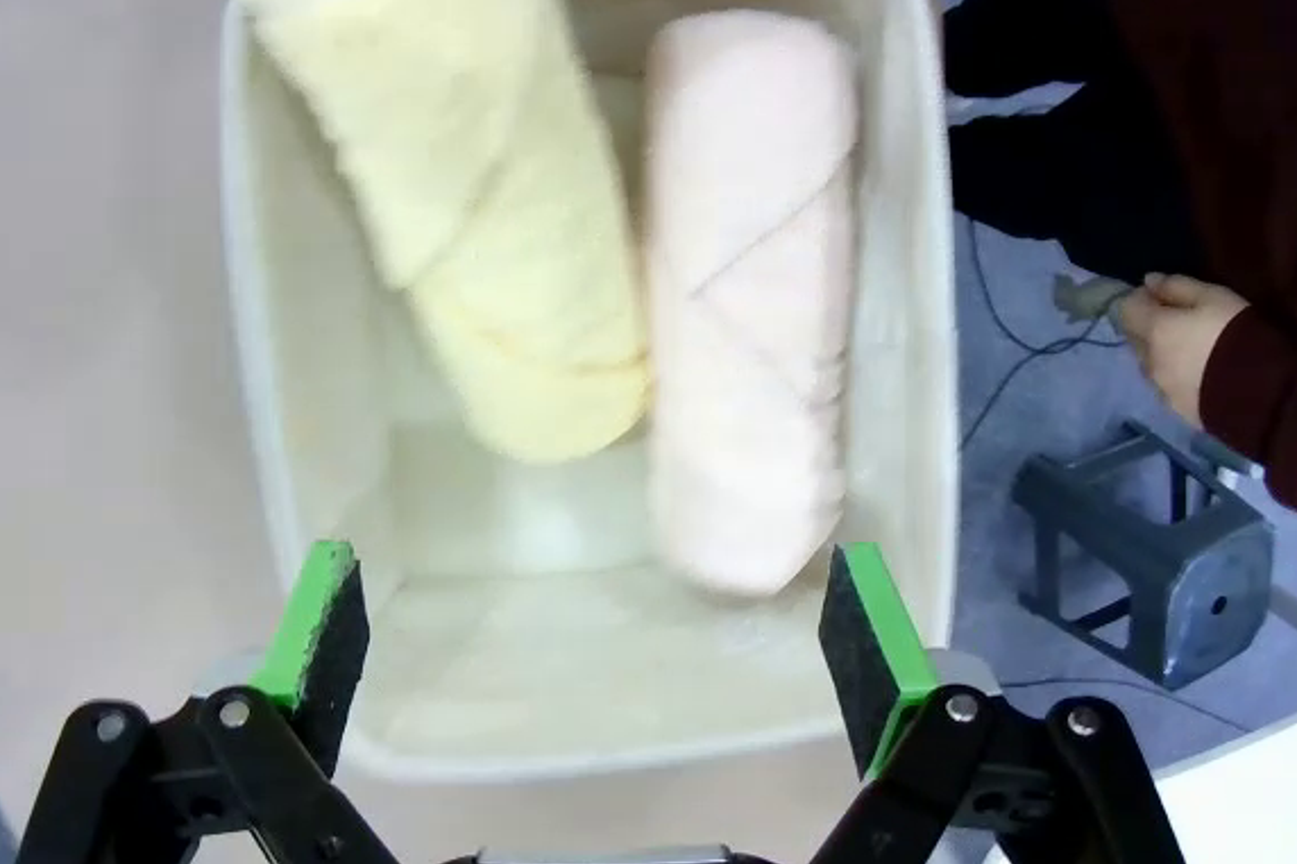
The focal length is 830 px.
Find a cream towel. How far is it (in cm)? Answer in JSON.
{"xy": [747, 275], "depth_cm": 27.4}
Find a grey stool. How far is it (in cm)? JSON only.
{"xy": [1132, 558], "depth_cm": 110.3}
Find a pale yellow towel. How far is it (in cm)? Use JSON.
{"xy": [463, 139], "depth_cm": 20.4}
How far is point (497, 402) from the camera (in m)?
0.282
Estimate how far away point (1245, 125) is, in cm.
33.8
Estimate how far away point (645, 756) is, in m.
0.262
